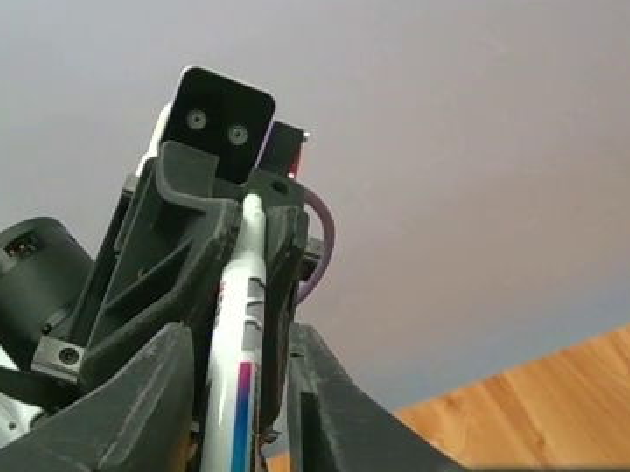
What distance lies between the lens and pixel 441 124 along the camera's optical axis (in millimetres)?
741

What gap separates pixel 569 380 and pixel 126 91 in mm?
516

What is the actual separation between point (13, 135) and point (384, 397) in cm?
48.1

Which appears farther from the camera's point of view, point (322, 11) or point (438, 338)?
point (438, 338)

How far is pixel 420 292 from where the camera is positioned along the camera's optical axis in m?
0.81

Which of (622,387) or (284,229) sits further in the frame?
(622,387)

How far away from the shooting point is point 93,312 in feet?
0.82

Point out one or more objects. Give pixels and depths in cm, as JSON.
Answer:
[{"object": "marker", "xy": [235, 408], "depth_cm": 12.7}]

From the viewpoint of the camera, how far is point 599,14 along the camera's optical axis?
0.73 metres

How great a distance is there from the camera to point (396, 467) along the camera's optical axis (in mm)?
79

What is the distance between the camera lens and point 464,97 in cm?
73.5

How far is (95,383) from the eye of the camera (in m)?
0.21

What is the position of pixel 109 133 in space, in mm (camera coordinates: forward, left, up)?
(683, 190, 94)

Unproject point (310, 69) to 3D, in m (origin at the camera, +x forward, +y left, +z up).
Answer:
(0.699, 0.005, 0.155)

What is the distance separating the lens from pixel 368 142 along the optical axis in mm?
734

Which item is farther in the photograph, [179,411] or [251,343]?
[251,343]

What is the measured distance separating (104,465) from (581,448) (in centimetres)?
68.2

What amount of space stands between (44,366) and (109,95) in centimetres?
48.9
